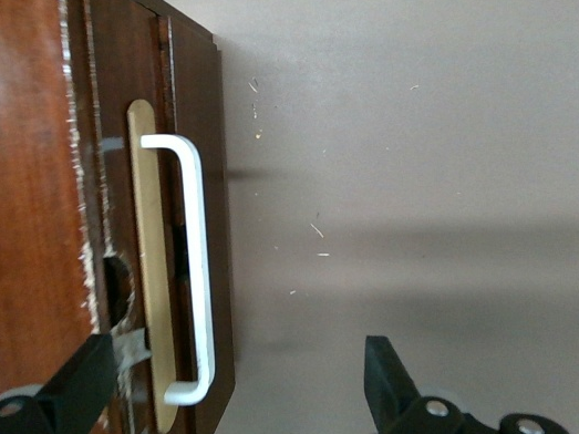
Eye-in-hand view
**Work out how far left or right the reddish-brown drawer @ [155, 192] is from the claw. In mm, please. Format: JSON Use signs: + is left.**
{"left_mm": 55}

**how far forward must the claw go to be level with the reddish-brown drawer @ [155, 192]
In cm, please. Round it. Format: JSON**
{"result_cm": 9}

